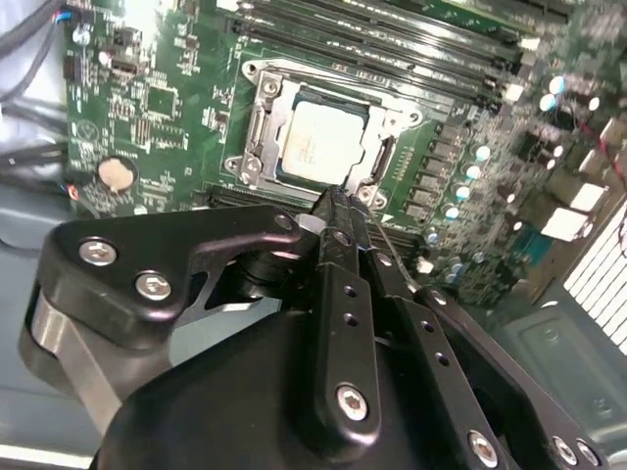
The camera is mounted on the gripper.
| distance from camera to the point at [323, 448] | 5.8 cm |
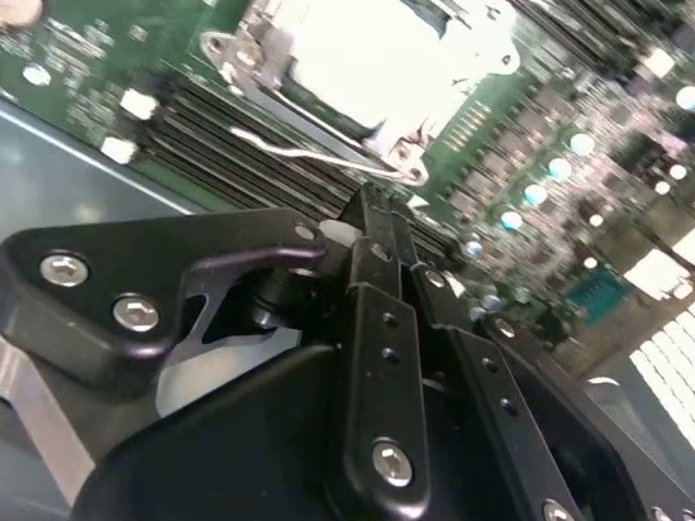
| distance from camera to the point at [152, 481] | 5.4 cm |
